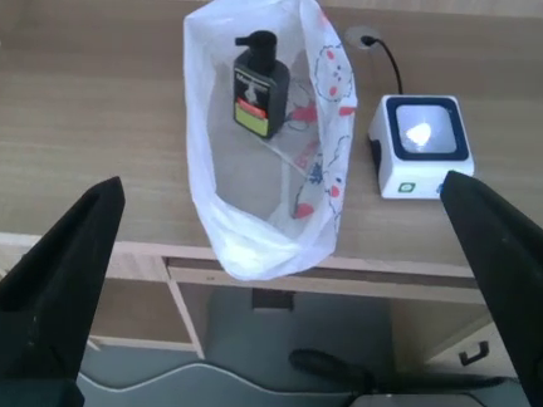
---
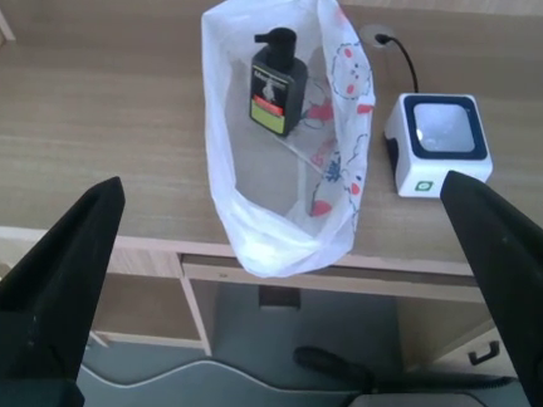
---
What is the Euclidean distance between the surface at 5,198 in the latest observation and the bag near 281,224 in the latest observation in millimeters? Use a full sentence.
In the real scene, the surface at 5,198 in the latest observation and the bag near 281,224 in the latest observation are separated by 321 mm, point to point.
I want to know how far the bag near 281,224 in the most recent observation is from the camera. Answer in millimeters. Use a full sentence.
The distance between the lens and the bag near 281,224 in the most recent observation is 354 mm.
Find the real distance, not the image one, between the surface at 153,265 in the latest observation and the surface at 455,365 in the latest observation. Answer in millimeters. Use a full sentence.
The Euclidean distance from the surface at 153,265 in the latest observation to the surface at 455,365 in the latest observation measures 682 mm.
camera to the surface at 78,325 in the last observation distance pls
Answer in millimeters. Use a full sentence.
The surface at 78,325 in the last observation lies at roughly 94 mm from the camera.
